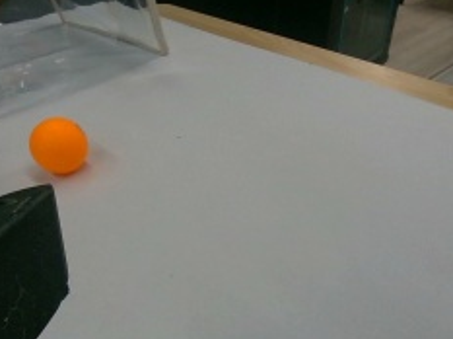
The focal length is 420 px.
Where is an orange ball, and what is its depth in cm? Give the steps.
Location: (59, 143)
Opposite edges: (30, 146), (86, 146)
Apparent size = 86 - 30 = 56 px
True size ≈ 3.8 cm
Depth = focal length × true size / apparent size = 420 × 3.8 / 56 = 28.5 cm
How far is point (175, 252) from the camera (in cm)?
25.0
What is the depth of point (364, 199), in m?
0.286
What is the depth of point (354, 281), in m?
0.230
